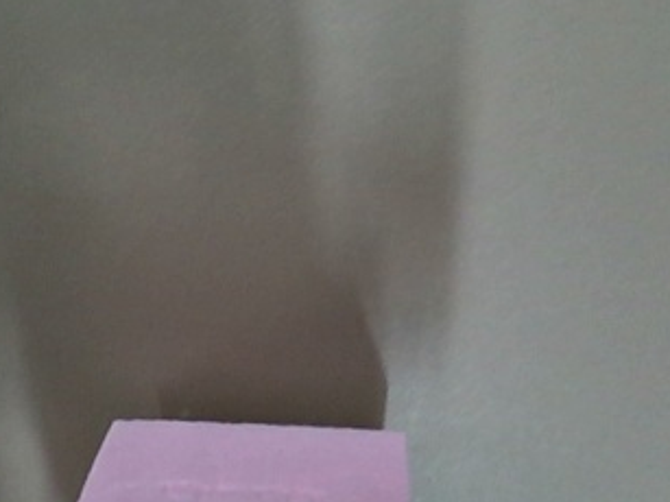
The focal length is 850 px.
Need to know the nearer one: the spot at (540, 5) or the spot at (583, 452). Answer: the spot at (540, 5)
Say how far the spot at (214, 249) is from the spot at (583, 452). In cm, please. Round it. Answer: 9 cm
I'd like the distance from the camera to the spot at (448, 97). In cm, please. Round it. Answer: 16 cm
